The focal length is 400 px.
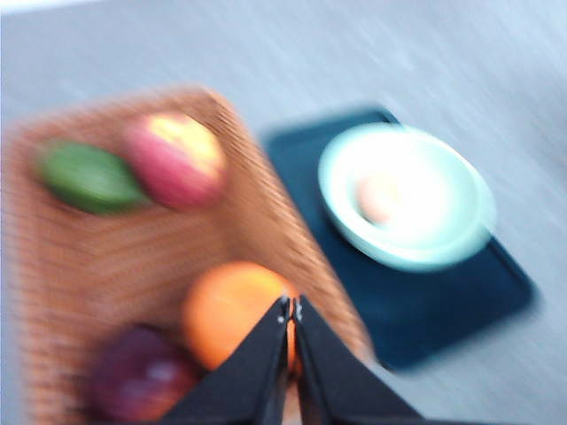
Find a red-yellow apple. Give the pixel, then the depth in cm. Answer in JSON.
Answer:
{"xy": [177, 159], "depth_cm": 31.9}

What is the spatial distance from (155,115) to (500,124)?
40.4 centimetres

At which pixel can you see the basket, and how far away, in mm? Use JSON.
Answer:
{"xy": [115, 265], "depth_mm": 334}

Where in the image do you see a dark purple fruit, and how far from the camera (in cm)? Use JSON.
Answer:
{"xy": [142, 375], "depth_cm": 23.3}

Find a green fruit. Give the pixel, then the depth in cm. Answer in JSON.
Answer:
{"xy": [88, 177], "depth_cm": 32.2}

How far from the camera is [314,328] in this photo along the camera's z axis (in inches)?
4.08

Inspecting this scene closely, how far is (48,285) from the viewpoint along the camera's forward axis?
27.9cm

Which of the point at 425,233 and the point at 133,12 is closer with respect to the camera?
the point at 425,233

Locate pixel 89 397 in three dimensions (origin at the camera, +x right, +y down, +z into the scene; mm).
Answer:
(-118, 107, 233)

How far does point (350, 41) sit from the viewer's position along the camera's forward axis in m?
0.58

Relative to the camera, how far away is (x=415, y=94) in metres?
0.52

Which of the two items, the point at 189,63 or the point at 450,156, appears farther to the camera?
the point at 189,63

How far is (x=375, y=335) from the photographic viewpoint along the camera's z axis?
32.8 cm

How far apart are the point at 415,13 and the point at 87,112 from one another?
51.8cm

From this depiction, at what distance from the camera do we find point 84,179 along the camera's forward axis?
32.2 cm

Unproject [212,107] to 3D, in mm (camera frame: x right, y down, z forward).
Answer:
(-80, -101, 389)

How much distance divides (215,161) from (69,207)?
0.448 feet

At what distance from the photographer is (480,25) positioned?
63.5 centimetres

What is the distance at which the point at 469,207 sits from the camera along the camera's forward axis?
0.36m

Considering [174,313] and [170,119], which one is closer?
[174,313]

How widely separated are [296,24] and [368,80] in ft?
0.50
